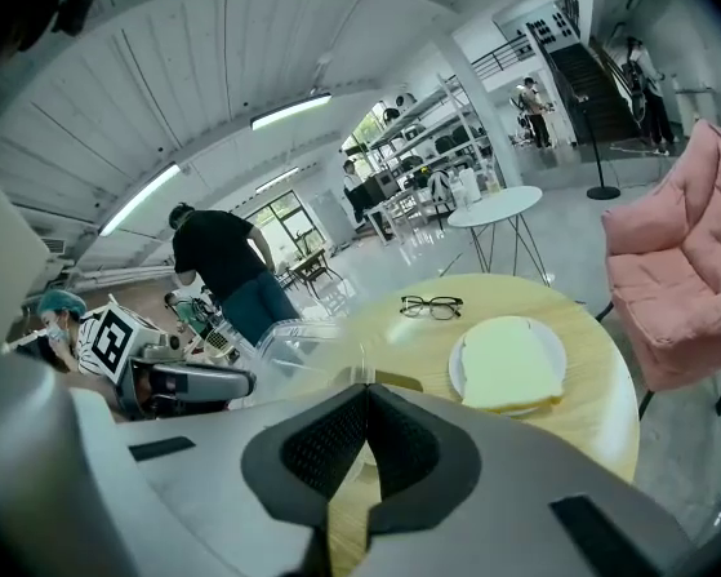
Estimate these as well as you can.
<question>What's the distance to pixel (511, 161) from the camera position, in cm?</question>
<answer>Looks like 207.3 centimetres.</answer>
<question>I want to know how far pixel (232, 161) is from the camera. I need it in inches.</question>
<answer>Roughly 115.1 inches from the viewpoint.</answer>
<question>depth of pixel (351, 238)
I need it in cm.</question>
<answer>Pixel (351, 238) sits about 546.0 centimetres away.</answer>
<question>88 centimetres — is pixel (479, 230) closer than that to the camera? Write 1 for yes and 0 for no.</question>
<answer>0</answer>
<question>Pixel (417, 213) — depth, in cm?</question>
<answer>416.7 centimetres, roughly.</answer>
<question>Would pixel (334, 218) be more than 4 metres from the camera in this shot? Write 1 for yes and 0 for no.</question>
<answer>1</answer>
